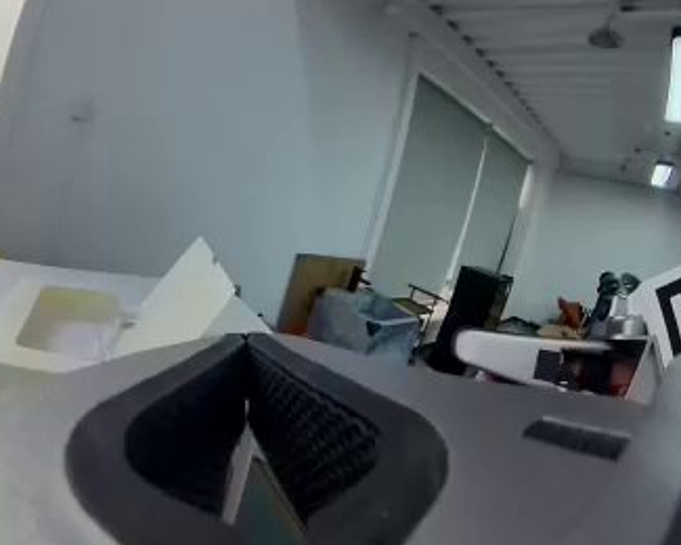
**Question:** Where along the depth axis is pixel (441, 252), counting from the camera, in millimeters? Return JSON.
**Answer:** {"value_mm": 3567}

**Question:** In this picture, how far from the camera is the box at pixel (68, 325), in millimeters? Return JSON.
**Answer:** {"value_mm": 531}

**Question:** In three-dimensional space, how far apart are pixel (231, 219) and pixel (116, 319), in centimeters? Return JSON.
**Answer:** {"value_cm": 104.3}

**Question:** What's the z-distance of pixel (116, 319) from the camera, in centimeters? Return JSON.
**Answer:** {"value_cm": 62.5}

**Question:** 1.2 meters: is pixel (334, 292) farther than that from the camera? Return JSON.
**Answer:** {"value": true}

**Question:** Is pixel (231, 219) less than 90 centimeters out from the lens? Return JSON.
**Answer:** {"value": false}

